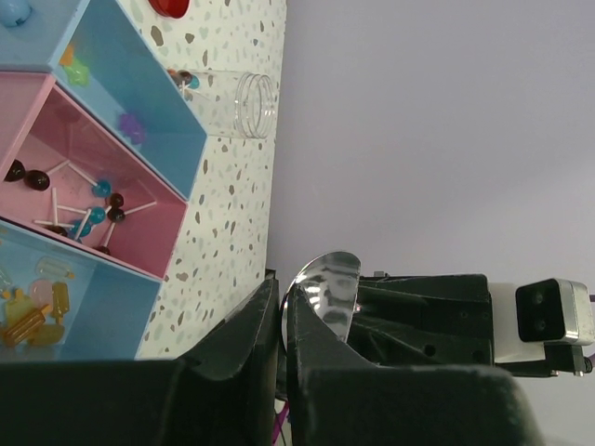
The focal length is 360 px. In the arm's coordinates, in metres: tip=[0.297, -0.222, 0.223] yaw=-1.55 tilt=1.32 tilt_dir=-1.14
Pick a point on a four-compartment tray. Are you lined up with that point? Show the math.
Four-compartment tray: pixel (126, 81)
Going straight down, the gripper lands at: (16, 240)
Offset right in the image ≈ 0.150 m
Offset up in the image ≈ 0.064 m
Image right, in the arm's axes = (cos(yaw), sin(yaw)) = (cos(-1.55), sin(-1.55)) = (0.021, -1.000)
Image up, in the arm's axes = (-sin(yaw), cos(yaw)) = (1.000, 0.021)
Move = offset right * image right + offset up * image up = 0.150 * (0.021, -1.000) + 0.064 * (1.000, 0.021) = (0.067, -0.149) m
Goal = tip + move = (0.297, -0.222) + (0.067, -0.149) = (0.364, -0.371) m
Distance to move = sqrt(0.067^2 + (-0.149)^2) = 0.163 m
Lined up (within 0.02 m)? 0.163 >= 0.02, so no
